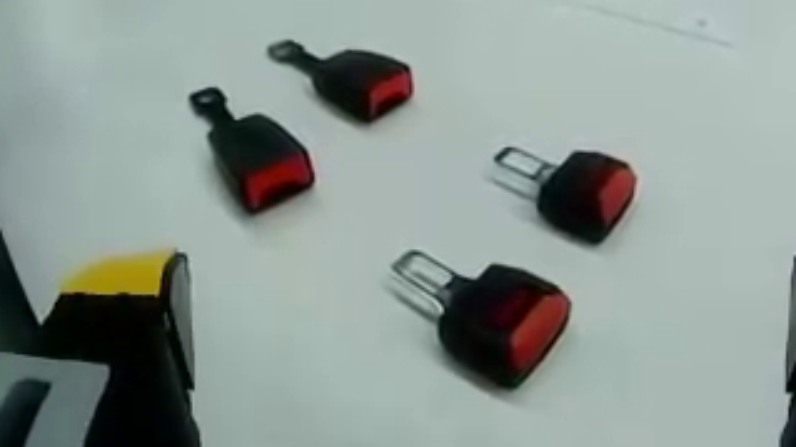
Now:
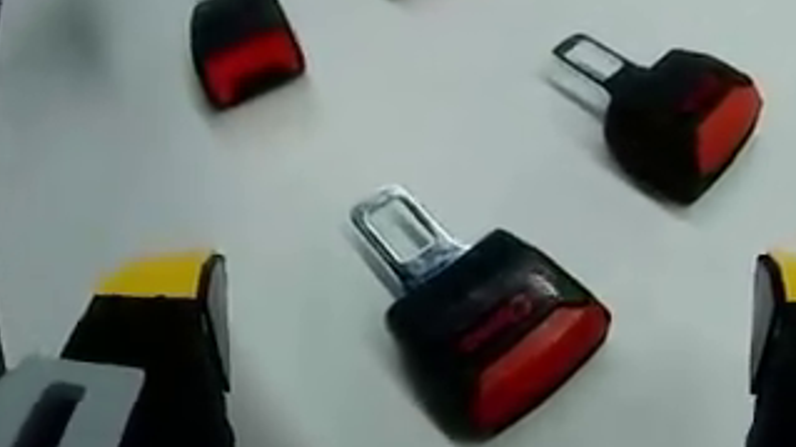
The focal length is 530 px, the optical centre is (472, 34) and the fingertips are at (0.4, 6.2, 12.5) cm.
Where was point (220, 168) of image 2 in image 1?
[267, 255]
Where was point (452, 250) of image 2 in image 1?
[467, 279]
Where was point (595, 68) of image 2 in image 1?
[523, 168]
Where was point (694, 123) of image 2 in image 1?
[597, 195]
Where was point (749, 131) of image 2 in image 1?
[630, 197]
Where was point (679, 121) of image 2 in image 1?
[587, 195]
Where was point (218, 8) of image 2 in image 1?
[241, 137]
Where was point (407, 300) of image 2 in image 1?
[452, 306]
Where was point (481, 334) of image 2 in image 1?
[506, 314]
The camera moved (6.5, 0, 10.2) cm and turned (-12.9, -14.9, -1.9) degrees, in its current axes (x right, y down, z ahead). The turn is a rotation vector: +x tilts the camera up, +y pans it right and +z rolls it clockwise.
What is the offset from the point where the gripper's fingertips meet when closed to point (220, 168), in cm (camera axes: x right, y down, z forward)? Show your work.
In image 1: (267, 255)
Lens distortion: noticeable, but triangulation still works here
With the camera's turn undone = (267, 255) rotated by (12.9, 14.9, 1.9) degrees = (417, 112)
Disparity in x = 417 - 220 = 197 px
Pixels from centre = 417 - 472 = -55 px
Depth = (focal length * move right - pixels from centre * move ahead) / disparity = (530 * 6.5 - (-55) * 10.2) / 197 = (3445 - (-561)) / 197 = 4006 / 197 = 20.3 cm
Right of the camera: about -10.8 cm
Down from the camera: about 5.7 cm
Offset = (right, down, depth) - fingertips = (-10.8, 5.7, 20.3) - (0.4, 6.2, 12.5) = (-11.2, -0.5, 7.8) cm
If I closed now, would that point be between the fingertips? no
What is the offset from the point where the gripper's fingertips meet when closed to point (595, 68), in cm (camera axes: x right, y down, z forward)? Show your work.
In image 1: (523, 168)
Lens distortion: small
With the camera's turn undone = (523, 168) rotated by (12.9, 14.9, 1.9) degrees = (663, 54)
Disparity in x = 663 - 595 = 68 px
Pixels from centre = 663 - 472 = 191 px
Depth = (focal length * move right - pixels from centre * move ahead) / disparity = (530 * 6.5 - 191 * 10.2) / 68 = (3445 - 1948.2) / 68 = 1496.8 / 68 = 22.0 cm
Right of the camera = (x - centre x) * depth / focal length = (595 - 472) * 22.0 / 530 = 5.1 cm
Down from the camera = (y - centre y) * depth / focal length = (68 - 34) * 22.0 / 530 = 1.4 cm
Offset = (right, down, depth) - fingertips = (5.1, 1.4, 22.0) - (0.4, 6.2, 12.5) = (4.7, -4.8, 9.5) cm
If I closed now, would that point be between the fingertips? no
